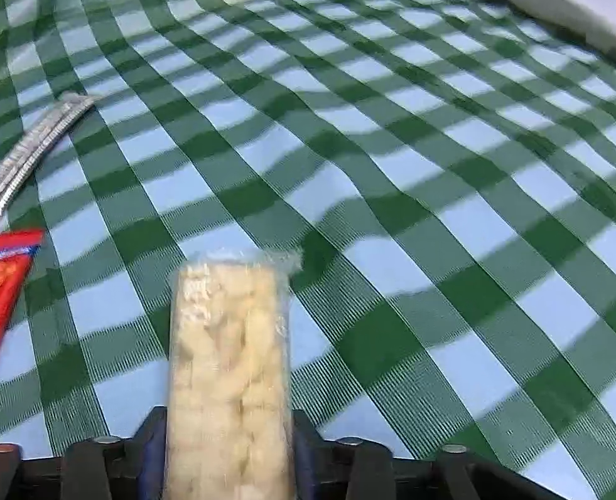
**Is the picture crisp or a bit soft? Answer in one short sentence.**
The picture is a bit soft, with fine details looking blurry.

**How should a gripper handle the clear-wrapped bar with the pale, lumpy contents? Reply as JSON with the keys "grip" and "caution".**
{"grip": "Hold it gently by its two long sides", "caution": "Avoid squeezing hard, as the contents could break or the thin wrapper could tear"}

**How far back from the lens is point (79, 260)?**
21.0 centimeters

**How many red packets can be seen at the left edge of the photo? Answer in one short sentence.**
There is one red packet, partly cut off by the left edge.

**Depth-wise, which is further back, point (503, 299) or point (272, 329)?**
point (503, 299)

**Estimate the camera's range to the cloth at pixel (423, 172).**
24.0 centimeters

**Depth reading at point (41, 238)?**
22.6 centimeters

